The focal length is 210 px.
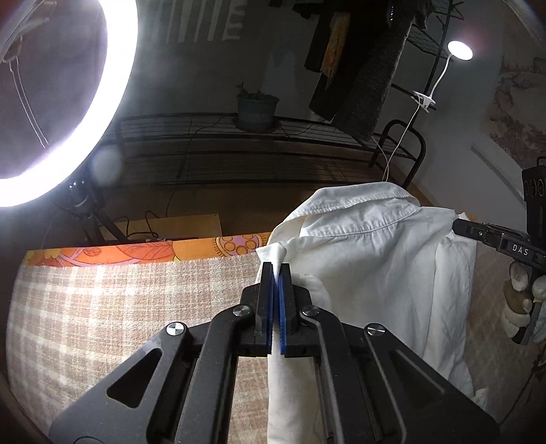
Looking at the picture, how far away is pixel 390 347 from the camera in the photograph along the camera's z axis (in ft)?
0.19

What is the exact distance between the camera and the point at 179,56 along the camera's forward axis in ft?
2.31

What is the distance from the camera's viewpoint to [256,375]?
0.14m

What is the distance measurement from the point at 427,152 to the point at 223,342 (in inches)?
63.64

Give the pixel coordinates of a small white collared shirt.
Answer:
[375,246]

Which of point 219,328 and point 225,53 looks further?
point 225,53

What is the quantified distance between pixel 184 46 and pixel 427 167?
1631 millimetres

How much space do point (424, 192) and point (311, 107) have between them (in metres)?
0.99

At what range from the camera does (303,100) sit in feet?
3.49

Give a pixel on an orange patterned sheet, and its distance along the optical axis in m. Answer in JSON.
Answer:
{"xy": [136, 252], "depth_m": 0.211}

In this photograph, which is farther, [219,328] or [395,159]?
[395,159]

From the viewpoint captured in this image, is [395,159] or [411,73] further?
[395,159]

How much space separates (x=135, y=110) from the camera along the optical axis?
0.81m

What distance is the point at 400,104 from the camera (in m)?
1.09

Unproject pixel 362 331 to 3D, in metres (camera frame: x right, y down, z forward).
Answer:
(0.036, 0.046, 0.071)

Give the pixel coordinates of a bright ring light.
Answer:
(113, 102)

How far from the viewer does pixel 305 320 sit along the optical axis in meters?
0.08

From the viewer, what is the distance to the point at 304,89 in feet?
3.34

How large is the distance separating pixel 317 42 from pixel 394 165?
114.2 centimetres

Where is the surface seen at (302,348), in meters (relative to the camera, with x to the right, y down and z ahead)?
(0.011, 0.049, 0.067)

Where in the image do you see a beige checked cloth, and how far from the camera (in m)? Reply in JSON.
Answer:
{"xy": [119, 307], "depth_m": 0.159}
